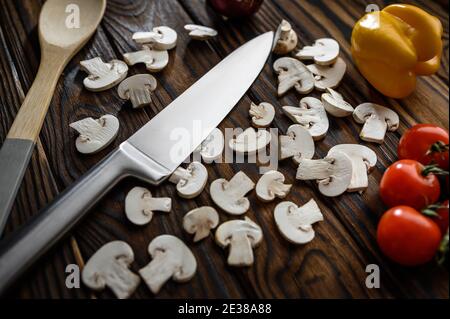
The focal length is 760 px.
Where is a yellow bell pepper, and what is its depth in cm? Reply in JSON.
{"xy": [397, 48], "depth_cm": 70.1}
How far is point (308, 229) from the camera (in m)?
0.63
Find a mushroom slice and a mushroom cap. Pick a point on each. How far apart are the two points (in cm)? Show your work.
Mushroom slice: pixel (168, 262), depth ≈ 60.9 cm
Mushroom cap: pixel (239, 230), depth ≈ 62.6 cm
Difference across the image ≈ 6.2 cm
Depth difference = 62.6 - 60.9 = 1.7 cm
Distance = √(difference across the image² + depth difference²) = √(6.2² + 1.7²) = 6.4 cm
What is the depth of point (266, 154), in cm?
68.4
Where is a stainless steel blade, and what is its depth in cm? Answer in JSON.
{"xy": [202, 105], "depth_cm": 68.9}
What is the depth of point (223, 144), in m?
0.68
